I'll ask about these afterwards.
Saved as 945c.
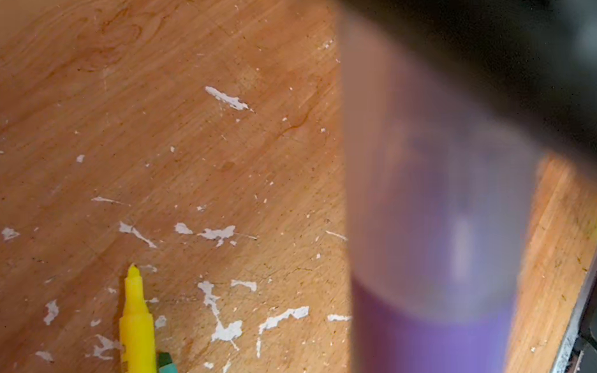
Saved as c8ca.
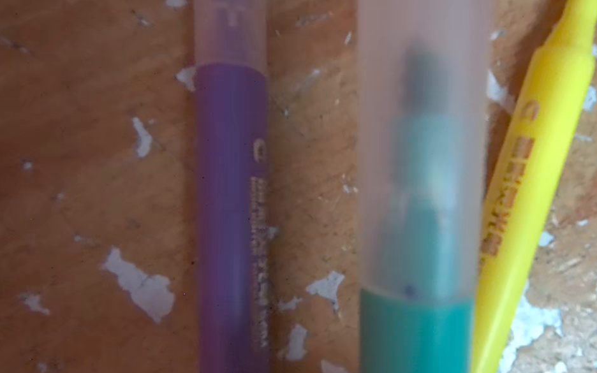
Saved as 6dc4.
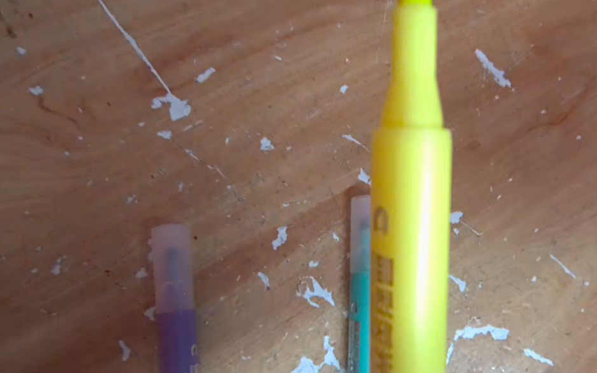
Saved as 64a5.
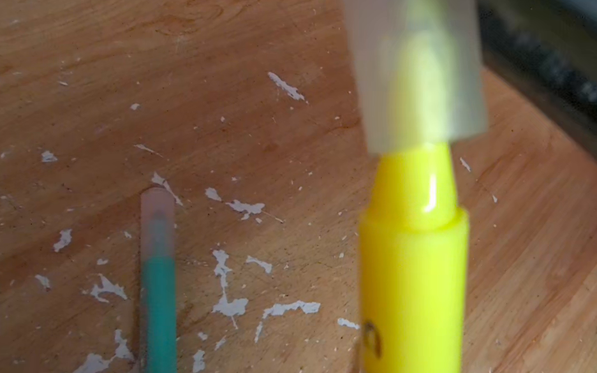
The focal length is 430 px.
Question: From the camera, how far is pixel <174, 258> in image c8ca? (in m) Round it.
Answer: roughly 0.11m

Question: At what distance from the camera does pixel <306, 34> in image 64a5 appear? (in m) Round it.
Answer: roughly 0.34m

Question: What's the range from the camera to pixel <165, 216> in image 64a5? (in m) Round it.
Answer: roughly 0.25m

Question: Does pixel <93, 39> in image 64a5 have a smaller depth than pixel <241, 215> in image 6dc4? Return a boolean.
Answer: false

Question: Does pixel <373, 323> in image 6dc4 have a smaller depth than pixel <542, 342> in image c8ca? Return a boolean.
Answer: true

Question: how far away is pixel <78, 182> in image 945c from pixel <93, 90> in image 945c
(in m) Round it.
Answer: roughly 0.06m

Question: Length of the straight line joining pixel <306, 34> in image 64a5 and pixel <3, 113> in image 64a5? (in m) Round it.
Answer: roughly 0.18m

